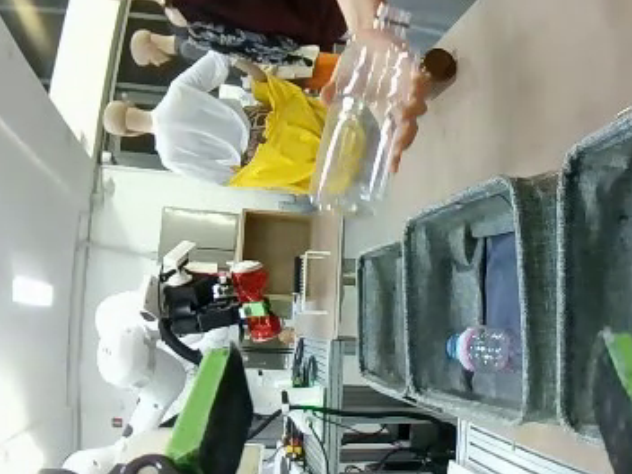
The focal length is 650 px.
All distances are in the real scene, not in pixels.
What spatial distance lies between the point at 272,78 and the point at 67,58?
11.107 ft

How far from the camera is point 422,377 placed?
0.776 metres

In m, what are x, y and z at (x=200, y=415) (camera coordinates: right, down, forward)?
(-0.022, 0.033, 0.118)

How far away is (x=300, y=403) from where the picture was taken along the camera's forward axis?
2.429 metres

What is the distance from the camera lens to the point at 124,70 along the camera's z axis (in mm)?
5501

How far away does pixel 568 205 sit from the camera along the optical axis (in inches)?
18.45

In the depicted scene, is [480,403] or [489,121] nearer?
[480,403]

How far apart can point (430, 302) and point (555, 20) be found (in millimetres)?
364

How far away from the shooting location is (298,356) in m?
2.821

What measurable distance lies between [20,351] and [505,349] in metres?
4.081

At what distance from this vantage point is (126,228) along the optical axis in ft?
18.574

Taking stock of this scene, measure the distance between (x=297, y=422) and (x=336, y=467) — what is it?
0.240 meters

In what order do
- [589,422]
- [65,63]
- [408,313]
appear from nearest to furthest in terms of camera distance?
[589,422] → [408,313] → [65,63]

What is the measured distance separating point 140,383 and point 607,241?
0.848 metres

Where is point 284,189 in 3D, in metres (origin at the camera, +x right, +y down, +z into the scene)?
(-0.137, -0.202, 2.794)

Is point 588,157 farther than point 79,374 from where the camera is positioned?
No

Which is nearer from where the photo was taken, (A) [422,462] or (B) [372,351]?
(B) [372,351]

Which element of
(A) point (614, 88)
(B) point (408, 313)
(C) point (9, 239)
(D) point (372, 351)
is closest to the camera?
(A) point (614, 88)

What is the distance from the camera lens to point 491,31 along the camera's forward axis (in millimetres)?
825

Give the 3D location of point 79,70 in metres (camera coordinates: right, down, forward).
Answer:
(-2.058, -1.375, 5.240)

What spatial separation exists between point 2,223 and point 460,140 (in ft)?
11.313

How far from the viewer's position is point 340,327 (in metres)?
2.372

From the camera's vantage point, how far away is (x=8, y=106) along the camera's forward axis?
3.539 m
